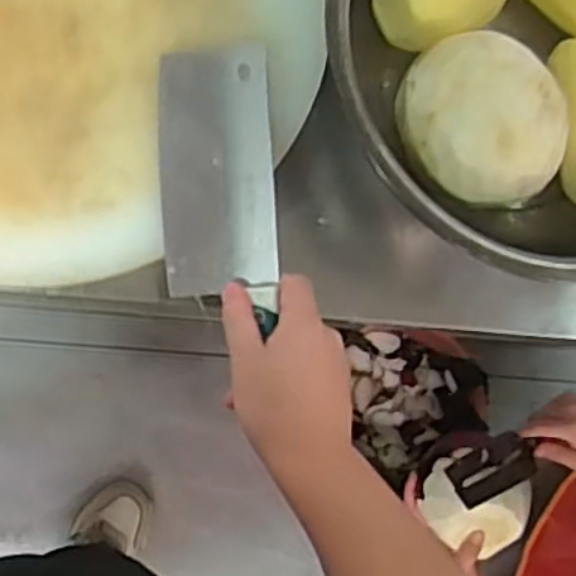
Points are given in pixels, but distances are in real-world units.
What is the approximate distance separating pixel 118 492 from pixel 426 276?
788 mm

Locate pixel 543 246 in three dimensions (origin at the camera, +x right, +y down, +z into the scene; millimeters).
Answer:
(193, -32, 668)

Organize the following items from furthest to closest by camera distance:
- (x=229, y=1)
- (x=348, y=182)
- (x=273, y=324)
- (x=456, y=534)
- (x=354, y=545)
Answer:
(x=456, y=534) > (x=348, y=182) > (x=229, y=1) > (x=273, y=324) > (x=354, y=545)

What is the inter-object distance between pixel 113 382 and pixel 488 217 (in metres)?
0.863

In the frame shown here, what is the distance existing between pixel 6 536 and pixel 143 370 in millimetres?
338

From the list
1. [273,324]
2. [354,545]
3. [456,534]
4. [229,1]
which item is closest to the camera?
[354,545]

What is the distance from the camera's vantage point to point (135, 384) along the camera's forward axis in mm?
1424

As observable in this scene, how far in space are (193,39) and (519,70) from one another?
0.780 ft

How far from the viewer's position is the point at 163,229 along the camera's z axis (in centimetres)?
61.5

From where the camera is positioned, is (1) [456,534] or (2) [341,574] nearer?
(2) [341,574]

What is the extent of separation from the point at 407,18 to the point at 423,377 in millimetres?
799

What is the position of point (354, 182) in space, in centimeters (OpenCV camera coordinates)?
(5.8, -9.5, 77.1)

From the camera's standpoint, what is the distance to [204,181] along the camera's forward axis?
2.015 ft

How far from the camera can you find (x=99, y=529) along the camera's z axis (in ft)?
4.352

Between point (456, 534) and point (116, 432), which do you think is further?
point (116, 432)

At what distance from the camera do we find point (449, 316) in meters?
0.770

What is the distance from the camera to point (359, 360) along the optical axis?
134.5 cm

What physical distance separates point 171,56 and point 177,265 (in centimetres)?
15.8

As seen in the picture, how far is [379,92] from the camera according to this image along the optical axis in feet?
2.244

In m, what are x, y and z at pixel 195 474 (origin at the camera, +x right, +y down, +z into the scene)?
(-0.158, 0.313, 1.435)

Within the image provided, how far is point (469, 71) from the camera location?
2.018 ft

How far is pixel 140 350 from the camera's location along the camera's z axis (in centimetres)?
142.4
